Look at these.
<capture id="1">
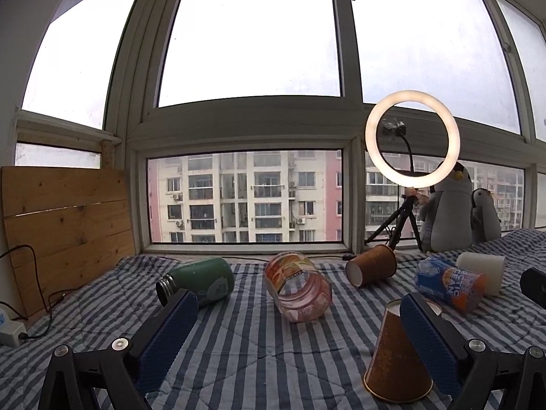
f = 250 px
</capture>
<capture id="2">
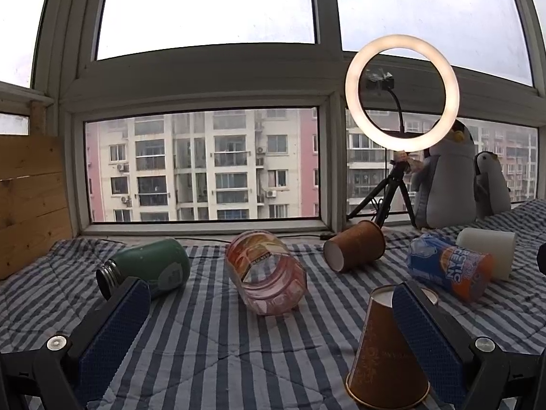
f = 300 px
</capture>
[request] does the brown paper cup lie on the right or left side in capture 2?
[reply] right
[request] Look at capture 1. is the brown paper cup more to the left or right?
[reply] right
